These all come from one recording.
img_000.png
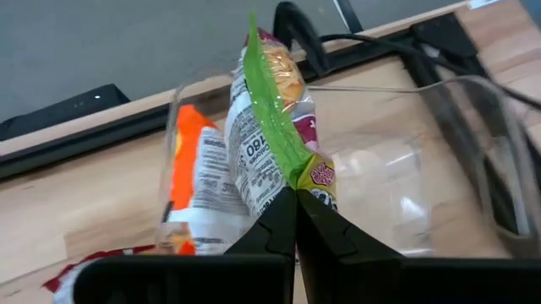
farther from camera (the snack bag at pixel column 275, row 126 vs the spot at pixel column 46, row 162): the spot at pixel column 46, row 162
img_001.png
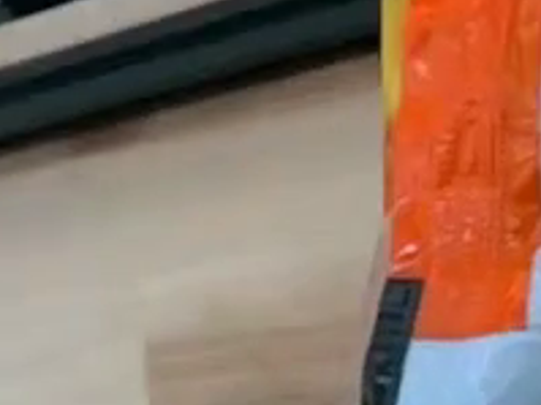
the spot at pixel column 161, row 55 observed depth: 290 millimeters
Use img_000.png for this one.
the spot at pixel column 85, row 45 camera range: 1294 millimeters
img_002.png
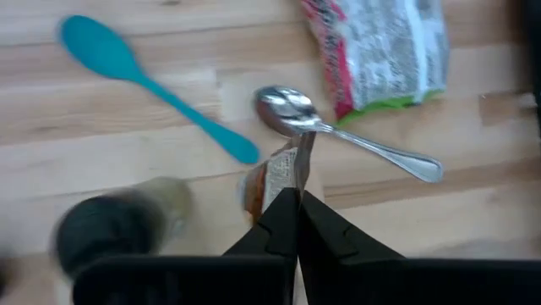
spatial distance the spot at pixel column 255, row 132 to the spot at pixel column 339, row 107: 73 millimeters
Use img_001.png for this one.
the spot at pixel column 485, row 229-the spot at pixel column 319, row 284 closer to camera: the spot at pixel column 485, row 229
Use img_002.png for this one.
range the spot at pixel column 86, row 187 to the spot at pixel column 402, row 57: 270 millimeters
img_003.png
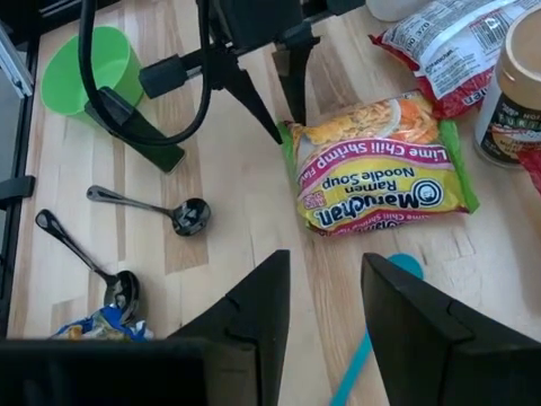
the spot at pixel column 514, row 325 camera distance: 243 millimeters
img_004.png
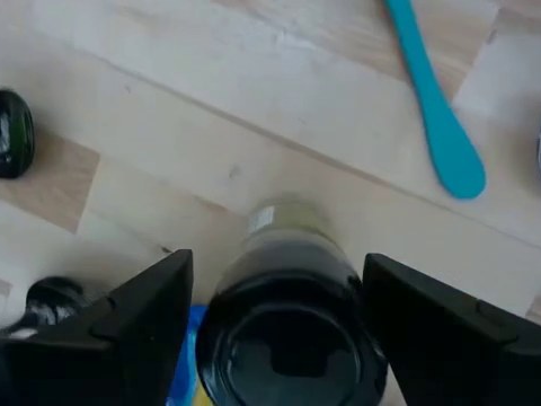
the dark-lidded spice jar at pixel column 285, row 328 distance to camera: 80 millimeters
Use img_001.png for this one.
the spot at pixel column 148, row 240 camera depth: 303 millimeters
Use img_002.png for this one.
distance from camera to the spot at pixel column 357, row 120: 244 millimeters
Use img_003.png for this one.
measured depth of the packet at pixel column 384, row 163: 272 millimeters
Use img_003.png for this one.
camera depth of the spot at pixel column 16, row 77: 512 millimeters
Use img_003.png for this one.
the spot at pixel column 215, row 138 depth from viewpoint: 388 millimeters
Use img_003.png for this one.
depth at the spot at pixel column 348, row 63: 364 millimeters
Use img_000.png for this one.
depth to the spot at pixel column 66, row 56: 1278 millimeters
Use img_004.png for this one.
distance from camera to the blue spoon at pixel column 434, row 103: 170 millimeters
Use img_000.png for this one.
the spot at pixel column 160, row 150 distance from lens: 297 millimeters
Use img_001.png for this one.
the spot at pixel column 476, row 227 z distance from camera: 85 millimeters
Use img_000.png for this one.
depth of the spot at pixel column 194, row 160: 171 millimeters
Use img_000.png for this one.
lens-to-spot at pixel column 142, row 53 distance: 1283 millimeters
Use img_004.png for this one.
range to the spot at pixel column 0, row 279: 197 millimeters
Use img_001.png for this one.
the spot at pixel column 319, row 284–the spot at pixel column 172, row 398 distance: 61 millimeters
